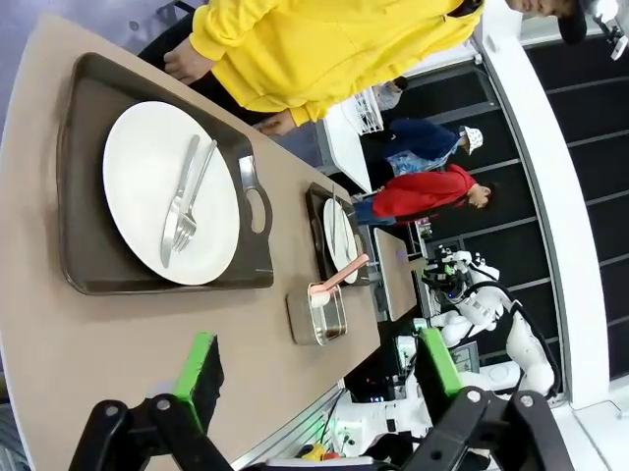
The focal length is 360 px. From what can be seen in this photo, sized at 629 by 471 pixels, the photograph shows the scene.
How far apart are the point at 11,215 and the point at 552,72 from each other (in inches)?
221.95

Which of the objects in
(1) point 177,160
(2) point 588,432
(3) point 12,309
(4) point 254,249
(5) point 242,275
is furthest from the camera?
(2) point 588,432

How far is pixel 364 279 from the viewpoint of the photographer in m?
1.16

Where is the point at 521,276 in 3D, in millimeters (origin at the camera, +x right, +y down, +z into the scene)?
(2627, 444, 3974)

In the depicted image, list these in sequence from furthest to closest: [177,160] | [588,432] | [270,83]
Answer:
[588,432] → [270,83] → [177,160]

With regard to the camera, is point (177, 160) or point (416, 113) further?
point (416, 113)

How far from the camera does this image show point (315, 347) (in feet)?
2.48

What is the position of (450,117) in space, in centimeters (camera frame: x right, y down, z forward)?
(188.2, -170.0, 445.3)

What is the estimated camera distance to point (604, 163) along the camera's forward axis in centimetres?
347.4

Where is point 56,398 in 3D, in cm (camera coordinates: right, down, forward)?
(-23.4, 14.4, 24.2)

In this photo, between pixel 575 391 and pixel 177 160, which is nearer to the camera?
pixel 177 160

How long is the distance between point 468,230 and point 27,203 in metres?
4.60

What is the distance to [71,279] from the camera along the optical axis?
11.19 inches

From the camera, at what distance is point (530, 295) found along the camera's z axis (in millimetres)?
3931

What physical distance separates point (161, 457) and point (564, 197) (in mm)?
4727

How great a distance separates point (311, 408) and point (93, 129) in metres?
0.90

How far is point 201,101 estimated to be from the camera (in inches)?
22.79

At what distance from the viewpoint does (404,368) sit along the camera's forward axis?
206.0 centimetres

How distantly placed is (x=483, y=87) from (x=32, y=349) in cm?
533.2

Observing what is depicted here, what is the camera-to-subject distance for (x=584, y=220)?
11.555 ft

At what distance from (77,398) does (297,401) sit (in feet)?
1.45

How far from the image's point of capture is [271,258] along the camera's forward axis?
2.236 feet

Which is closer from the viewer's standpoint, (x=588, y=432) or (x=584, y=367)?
(x=588, y=432)
